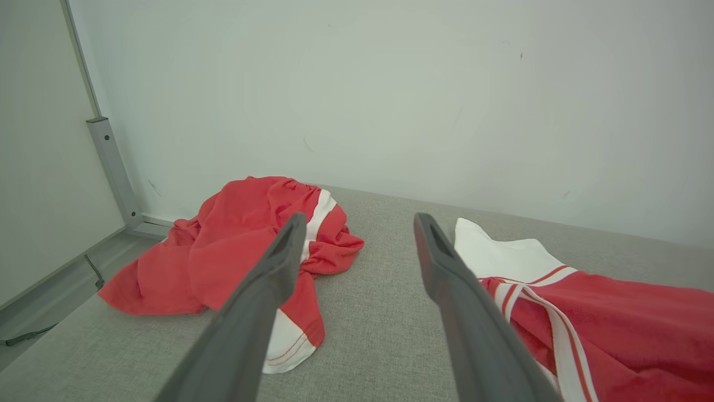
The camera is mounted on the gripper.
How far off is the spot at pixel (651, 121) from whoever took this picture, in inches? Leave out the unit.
18.0
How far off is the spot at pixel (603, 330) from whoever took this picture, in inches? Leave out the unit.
7.5
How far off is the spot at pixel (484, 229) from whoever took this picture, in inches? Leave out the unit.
14.1
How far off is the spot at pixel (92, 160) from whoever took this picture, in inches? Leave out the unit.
23.5
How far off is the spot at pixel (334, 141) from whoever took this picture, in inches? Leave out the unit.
22.6
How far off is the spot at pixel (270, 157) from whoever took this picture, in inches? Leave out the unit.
24.3
